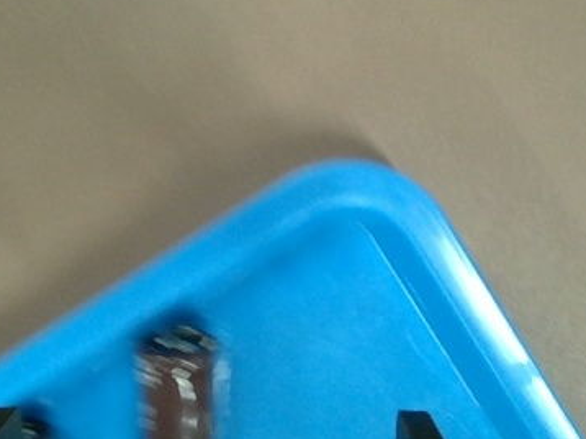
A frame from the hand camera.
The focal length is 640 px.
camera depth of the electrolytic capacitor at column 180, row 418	0.22 metres
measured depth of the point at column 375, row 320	0.24 metres
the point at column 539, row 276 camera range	0.24 metres
